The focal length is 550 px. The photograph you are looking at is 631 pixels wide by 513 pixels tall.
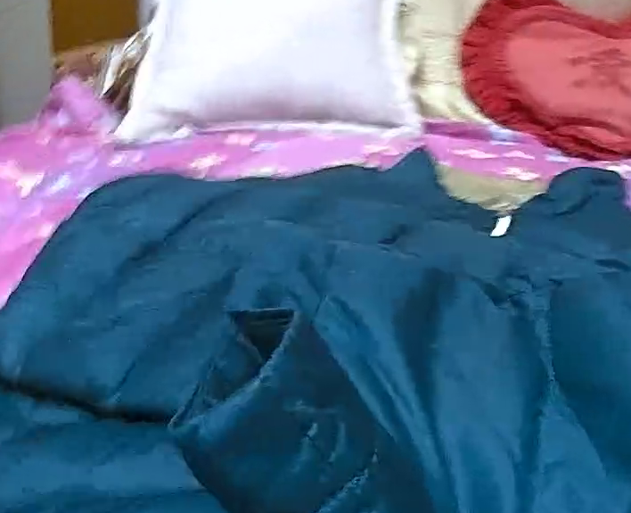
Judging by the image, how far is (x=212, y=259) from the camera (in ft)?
0.888

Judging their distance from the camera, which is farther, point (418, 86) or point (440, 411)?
point (418, 86)

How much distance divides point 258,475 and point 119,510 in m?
0.083

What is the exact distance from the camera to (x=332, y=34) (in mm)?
778

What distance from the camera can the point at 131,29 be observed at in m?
1.289

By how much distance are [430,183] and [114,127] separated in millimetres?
660

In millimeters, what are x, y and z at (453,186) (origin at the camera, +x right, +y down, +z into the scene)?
(102, -56, 412)

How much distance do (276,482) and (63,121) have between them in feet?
3.157

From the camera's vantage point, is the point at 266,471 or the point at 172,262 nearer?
the point at 266,471

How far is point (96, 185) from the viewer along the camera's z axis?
0.537 metres

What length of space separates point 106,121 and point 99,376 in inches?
31.02

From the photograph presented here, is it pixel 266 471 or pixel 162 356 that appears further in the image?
pixel 162 356

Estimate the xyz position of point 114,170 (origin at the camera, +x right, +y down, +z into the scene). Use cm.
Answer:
(-22.5, -10.5, 59.0)

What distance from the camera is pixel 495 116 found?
33.91 inches

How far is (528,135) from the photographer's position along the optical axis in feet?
2.655

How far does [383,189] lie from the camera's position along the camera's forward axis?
0.369 meters

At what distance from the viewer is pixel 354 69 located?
2.495 feet

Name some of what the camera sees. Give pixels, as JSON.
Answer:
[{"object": "sleeve cuff", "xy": [284, 426]}]
